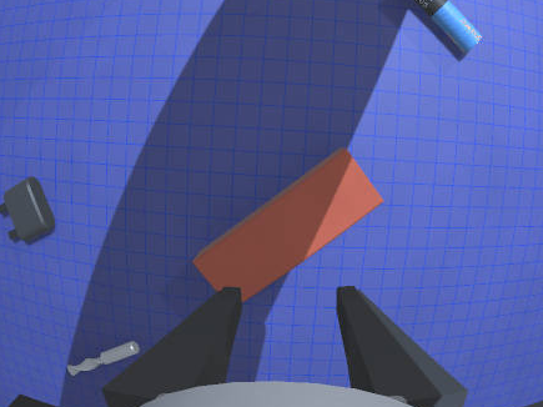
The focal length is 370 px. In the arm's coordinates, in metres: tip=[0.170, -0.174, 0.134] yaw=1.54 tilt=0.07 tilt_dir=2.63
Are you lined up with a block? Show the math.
Block: pixel (290, 226)
Where the gripper would land: (286, 229)
Offset right in the image ≈ 0.002 m
Offset up in the image ≈ 0.002 m
Image right, in the arm's axes = (cos(yaw), sin(yaw)) = (cos(1.54), sin(1.54)) = (0.031, 1.000)
Image up, in the arm's axes = (-sin(yaw), cos(yaw)) = (-1.000, 0.031)
Move = offset right × image right + offset up × image up = 0.002 × (0.031, 1.000) + 0.002 × (-1.000, 0.031) = (-0.002, 0.002) m
Goal = tip + move = (0.170, -0.174) + (-0.002, 0.002) = (0.168, -0.172) m
Length of the move = √((-0.002)² + 0.002²) = 0.003 m
Lined up (within 0.02 m)? 0.003 < 0.02, so yes
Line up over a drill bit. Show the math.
Drill bit: pixel (106, 357)
Where the gripper would land: (286, 229)
Offset right in the image ≈ -0.142 m
Offset up in the image ≈ -0.113 m
Image right, in the arm's axes = (cos(yaw), sin(yaw)) = (cos(1.54), sin(1.54)) = (0.031, 1.000)
Image up, in the arm's axes = (-sin(yaw), cos(yaw)) = (-1.000, 0.031)
Move = offset right × image right + offset up × image up = -0.142 × (0.031, 1.000) + (-0.113) × (-1.000, 0.031) = (0.109, -0.146) m
Goal = tip + move = (0.170, -0.174) + (0.109, -0.146) = (0.279, -0.320) m
Length of the move = √(0.109² + (-0.146)²) = 0.182 m
Lined up before moving (within 0.02 m)? 0.182 ≥ 0.02, so no
